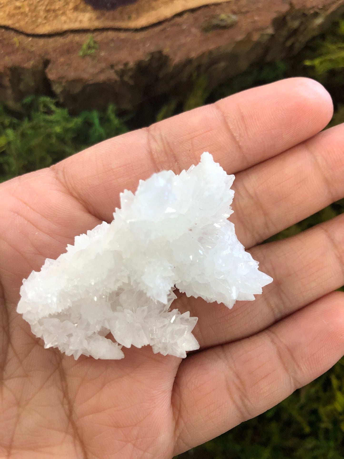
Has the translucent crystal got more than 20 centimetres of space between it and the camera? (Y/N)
N

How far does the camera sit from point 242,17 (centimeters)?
19.2 centimetres from the camera.

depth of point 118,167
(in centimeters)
Roughly 16.7 centimetres.

